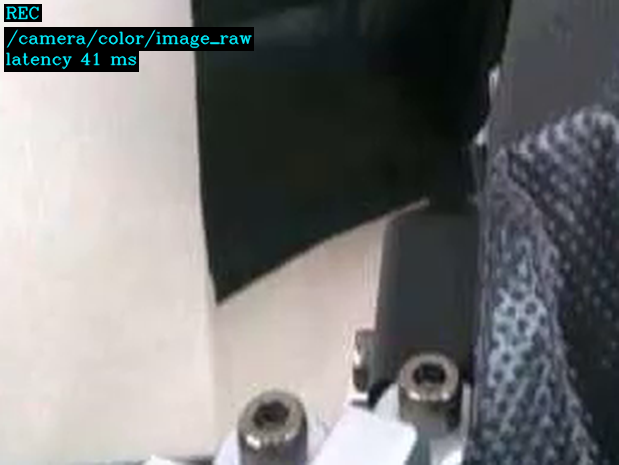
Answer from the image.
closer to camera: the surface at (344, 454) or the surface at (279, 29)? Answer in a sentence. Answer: Of the surface at (344, 454) and the surface at (279, 29), the camera is closer to the surface at (344, 454).
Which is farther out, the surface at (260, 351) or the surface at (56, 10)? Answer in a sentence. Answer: Between the surface at (260, 351) and the surface at (56, 10), the object deeper in the scene is the surface at (260, 351).
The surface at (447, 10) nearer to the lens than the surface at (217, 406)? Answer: yes
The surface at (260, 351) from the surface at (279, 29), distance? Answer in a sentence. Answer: The estimated distance from the surface at (279, 29) to the surface at (260, 351) is 8.3 inches.
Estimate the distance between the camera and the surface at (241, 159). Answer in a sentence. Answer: The z-distance from the camera to the surface at (241, 159) is 16.5 inches.
